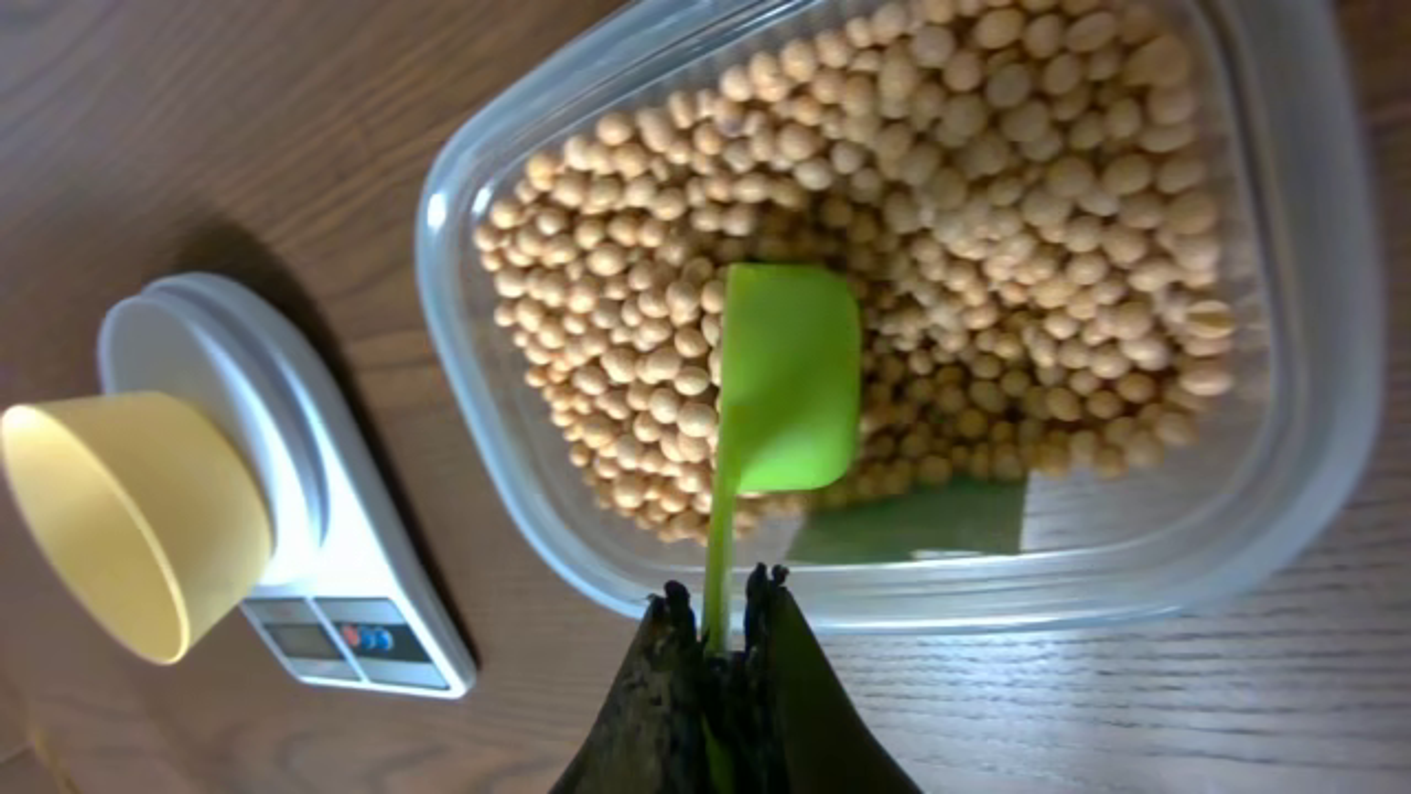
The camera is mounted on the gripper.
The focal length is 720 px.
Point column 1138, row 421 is 0.05 m above the table.
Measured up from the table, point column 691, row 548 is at 0.06 m.
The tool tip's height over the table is 0.12 m.
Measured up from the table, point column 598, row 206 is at 0.06 m.
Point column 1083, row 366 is 0.05 m above the table.
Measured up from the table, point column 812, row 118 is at 0.05 m.
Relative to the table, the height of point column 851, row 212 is 0.05 m.
